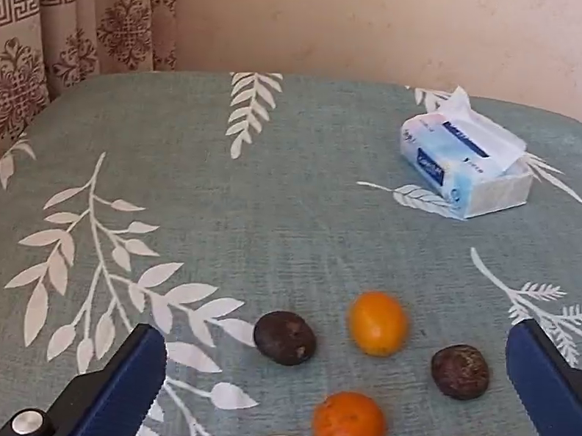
<question>For a narrow frame that holds only half the photo, right or left, which half should go in so the tissue pack is included? Answer in JSON.</question>
<answer>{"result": "right"}</answer>
<question>Turning the camera which way, left or right, would succeed in moving the tissue pack toward the centre of the frame? Answer in JSON.</question>
<answer>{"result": "right"}</answer>
<question>If you crop this photo from the top edge downward, is the dark round fruit at column 285, row 337 the last of the two to be cut away, compared with the tissue pack? Answer in JSON.</question>
<answer>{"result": "yes"}</answer>
<question>Is the sign of range_to(the dark round fruit at column 285, row 337) minus range_to(the tissue pack) positive or negative? Answer in JSON.</question>
<answer>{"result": "negative"}</answer>
<question>If a gripper carried one of them right in front of its camera, which would leave less of the scene visible, the tissue pack or the dark round fruit at column 285, row 337? Answer in JSON.</question>
<answer>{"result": "the tissue pack"}</answer>
